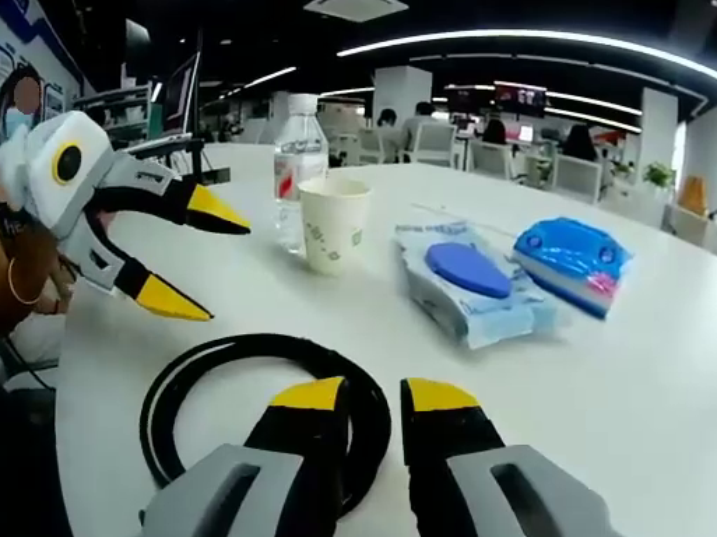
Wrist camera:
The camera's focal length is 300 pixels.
**Judging by the image, how wide do you think the white paper cup at (x=334, y=200) is? A rough figure will do.**
0.06 m

**How much is the distance from the smaller blue plastic packet at (x=477, y=320) to the white paper cup at (x=334, y=200)? A rough figure will do.**
0.15 m

**Let me know the depth of the smaller blue plastic packet at (x=477, y=320). A rough figure will do.**
0.19 m

**Estimate how far from the lens the white paper cup at (x=334, y=200) is. A rough figure will do.**
0.25 m

